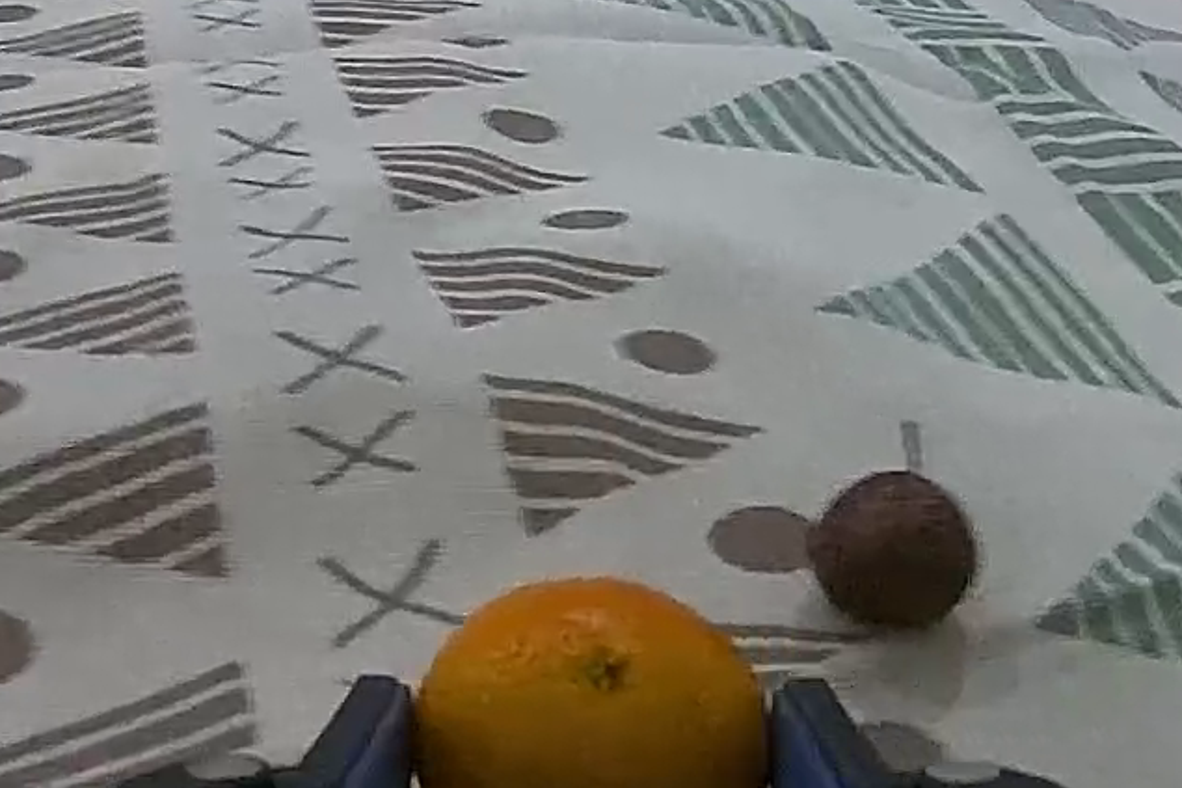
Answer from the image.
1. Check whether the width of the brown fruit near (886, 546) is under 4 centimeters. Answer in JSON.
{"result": true}
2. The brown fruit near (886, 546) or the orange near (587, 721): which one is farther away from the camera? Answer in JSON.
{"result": "brown fruit"}
